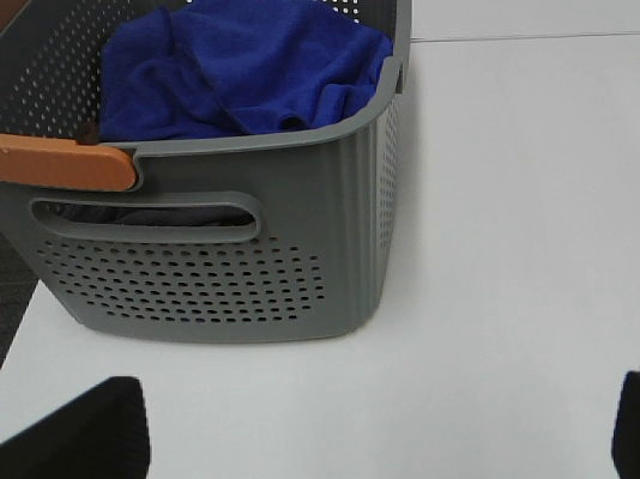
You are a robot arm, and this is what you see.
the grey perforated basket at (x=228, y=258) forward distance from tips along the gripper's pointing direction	21.7 cm
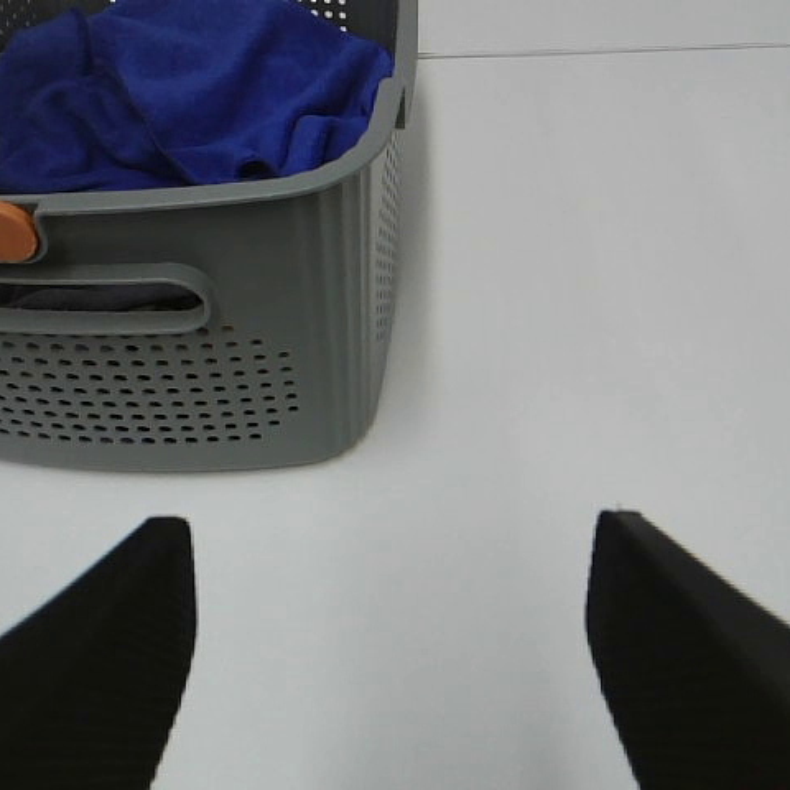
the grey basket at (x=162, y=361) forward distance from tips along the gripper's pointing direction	22.4 cm
